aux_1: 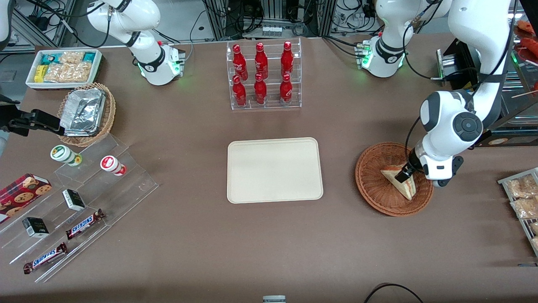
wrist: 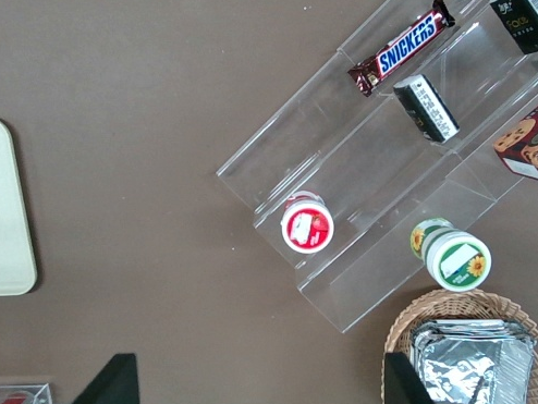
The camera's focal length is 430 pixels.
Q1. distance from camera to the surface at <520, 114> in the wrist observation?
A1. 52.1 cm

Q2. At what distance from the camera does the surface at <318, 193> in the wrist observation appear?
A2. 60.7 cm

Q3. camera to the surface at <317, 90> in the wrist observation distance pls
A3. 57.0 cm

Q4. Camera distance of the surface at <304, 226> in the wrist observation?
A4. 40.8 cm

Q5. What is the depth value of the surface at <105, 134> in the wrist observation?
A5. 59.8 cm

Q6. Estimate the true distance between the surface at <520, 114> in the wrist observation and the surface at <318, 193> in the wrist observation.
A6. 27.2 cm

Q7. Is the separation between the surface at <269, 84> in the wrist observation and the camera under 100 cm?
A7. yes

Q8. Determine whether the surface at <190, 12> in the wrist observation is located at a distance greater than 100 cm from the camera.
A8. no

